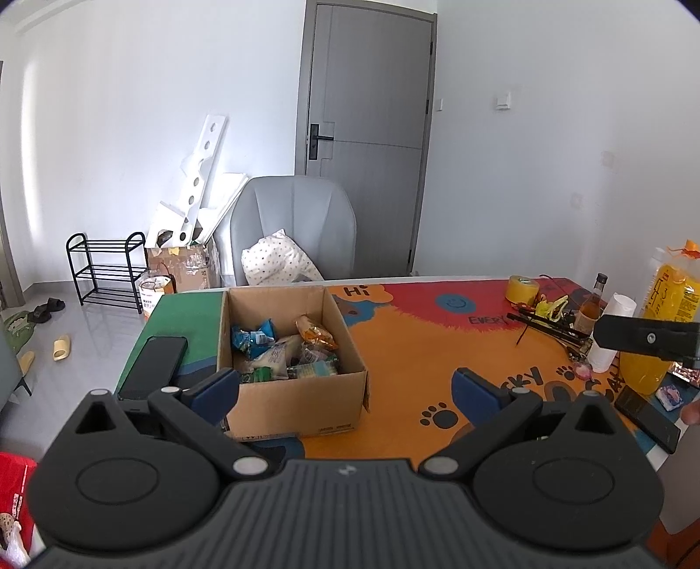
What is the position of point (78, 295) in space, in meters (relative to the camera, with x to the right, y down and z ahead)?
(-1.933, 0.015, 1.766)

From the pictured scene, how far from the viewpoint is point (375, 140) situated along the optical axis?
1.953 metres

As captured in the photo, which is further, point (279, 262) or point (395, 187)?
point (395, 187)

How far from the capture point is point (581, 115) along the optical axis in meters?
0.773

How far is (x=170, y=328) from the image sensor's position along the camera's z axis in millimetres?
528

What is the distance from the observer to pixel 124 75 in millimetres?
1383

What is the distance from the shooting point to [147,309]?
5.460 feet

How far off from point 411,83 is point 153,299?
6.876 feet

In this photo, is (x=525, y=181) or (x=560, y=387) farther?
(x=525, y=181)

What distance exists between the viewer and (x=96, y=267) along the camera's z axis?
1.901m

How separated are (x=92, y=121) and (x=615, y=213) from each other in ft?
9.171

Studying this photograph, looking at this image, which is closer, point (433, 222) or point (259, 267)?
point (259, 267)

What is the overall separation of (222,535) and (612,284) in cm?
111.6

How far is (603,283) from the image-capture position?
527 millimetres

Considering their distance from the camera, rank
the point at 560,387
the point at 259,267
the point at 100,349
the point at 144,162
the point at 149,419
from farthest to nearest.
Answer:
the point at 144,162 > the point at 100,349 > the point at 259,267 > the point at 560,387 > the point at 149,419

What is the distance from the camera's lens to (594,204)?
806 millimetres

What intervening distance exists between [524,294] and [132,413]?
772 mm

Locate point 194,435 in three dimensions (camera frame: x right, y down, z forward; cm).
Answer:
(-3.7, 3.5, 6.8)

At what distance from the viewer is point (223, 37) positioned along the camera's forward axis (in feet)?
4.754

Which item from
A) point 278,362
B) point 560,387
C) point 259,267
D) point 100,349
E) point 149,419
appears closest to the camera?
point 149,419

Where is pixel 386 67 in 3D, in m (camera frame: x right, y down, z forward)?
(0.264, -1.463, 1.727)

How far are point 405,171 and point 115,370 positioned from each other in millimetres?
2148

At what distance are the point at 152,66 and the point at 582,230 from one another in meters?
2.435
